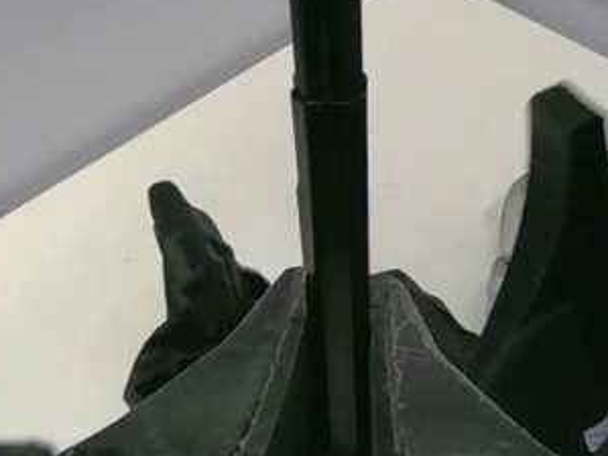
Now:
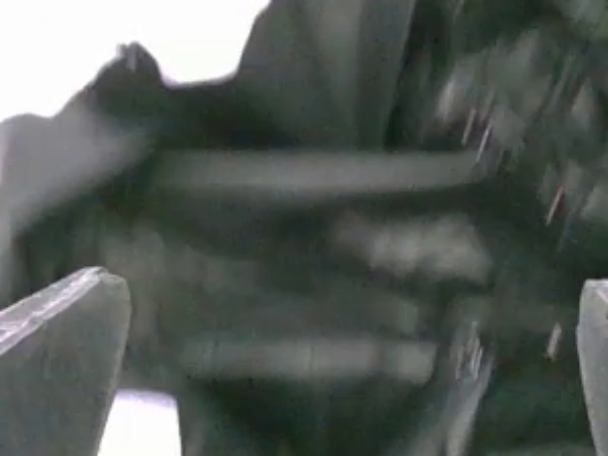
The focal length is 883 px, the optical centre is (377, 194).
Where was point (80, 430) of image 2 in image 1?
on the gripper
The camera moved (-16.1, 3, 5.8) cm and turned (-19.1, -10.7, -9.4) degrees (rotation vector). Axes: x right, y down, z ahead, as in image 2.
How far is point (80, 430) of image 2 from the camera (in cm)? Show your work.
Same point in image 1: it moves with the camera, so can't triangulate
Depth by eye ≈ 12.8 cm
